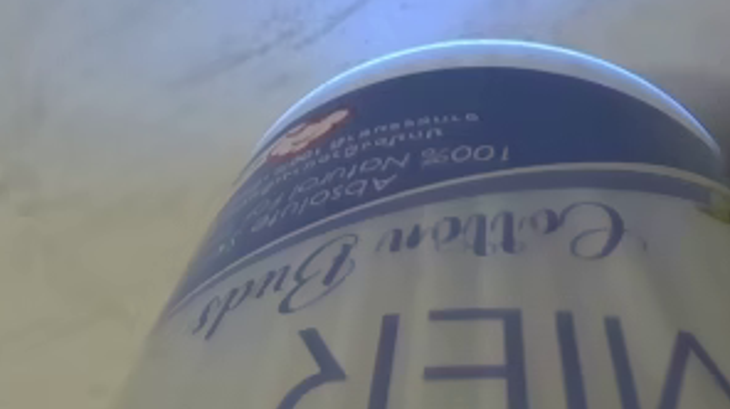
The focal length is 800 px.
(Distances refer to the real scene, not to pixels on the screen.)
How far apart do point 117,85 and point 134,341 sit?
0.125 metres

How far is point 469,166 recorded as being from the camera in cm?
7.5

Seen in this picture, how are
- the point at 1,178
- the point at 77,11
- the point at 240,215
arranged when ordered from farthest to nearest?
the point at 1,178 > the point at 77,11 > the point at 240,215

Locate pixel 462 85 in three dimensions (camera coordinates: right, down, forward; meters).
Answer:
(0.011, -0.014, 0.090)

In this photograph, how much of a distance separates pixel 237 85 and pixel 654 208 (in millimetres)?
151

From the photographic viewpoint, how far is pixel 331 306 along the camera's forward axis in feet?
0.209

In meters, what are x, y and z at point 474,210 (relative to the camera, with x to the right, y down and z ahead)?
(0.010, 0.001, 0.069)

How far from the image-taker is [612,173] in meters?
0.073

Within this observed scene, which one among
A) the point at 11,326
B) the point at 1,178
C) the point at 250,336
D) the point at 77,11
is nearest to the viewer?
the point at 250,336

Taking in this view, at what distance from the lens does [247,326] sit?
6.7cm

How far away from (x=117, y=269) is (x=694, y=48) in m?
0.196

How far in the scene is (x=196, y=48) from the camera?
200 mm

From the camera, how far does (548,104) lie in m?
0.084

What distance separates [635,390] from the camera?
5.3 centimetres

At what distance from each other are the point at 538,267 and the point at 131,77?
0.559 ft

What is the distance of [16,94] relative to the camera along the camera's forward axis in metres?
0.225

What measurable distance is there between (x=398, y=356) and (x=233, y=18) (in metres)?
0.149

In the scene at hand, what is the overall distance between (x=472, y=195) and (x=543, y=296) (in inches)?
0.58

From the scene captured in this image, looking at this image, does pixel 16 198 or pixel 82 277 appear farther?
pixel 82 277

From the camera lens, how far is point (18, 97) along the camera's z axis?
8.89 inches

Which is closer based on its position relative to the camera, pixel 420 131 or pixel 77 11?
pixel 420 131

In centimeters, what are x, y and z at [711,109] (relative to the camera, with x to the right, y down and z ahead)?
(8.2, -2.2, 18.0)

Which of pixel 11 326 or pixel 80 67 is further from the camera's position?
pixel 11 326
